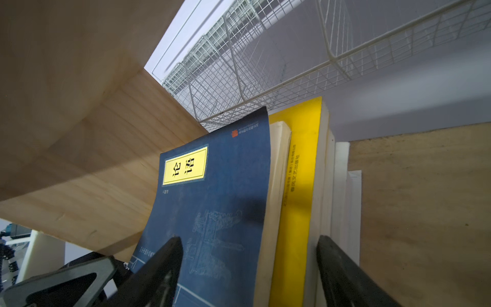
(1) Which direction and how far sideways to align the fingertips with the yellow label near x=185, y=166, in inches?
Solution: For the yellow label near x=185, y=166: 2.5 inches to the left.
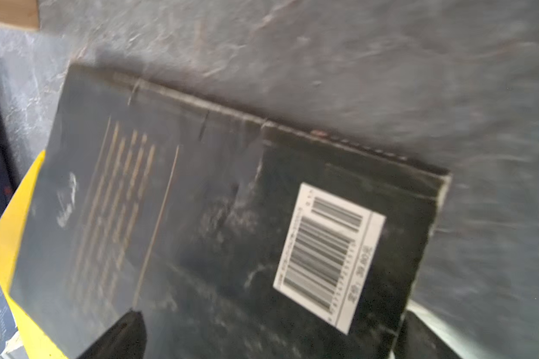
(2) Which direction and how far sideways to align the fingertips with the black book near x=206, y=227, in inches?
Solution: For the black book near x=206, y=227: 1.0 inches to the left.
